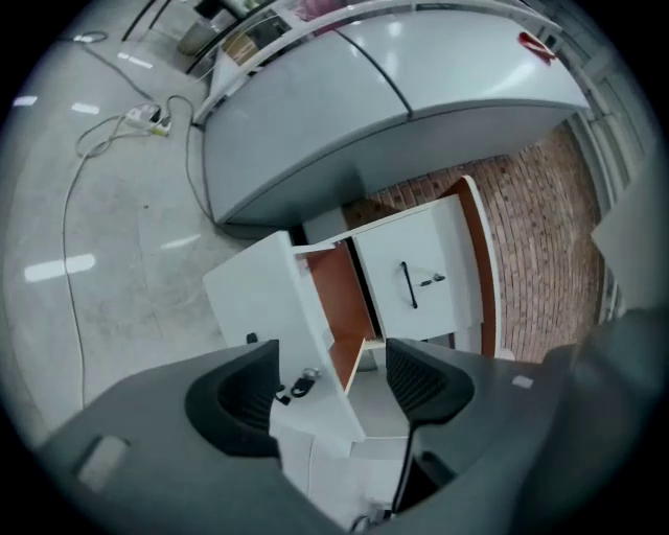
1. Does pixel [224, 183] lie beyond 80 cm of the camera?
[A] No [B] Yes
A
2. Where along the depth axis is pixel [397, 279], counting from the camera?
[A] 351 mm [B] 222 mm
A
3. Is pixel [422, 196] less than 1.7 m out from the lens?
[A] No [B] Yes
B
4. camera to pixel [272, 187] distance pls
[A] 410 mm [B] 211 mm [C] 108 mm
A
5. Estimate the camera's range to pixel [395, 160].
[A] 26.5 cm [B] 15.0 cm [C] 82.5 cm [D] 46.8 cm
D
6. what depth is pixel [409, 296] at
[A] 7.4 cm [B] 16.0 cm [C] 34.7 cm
C
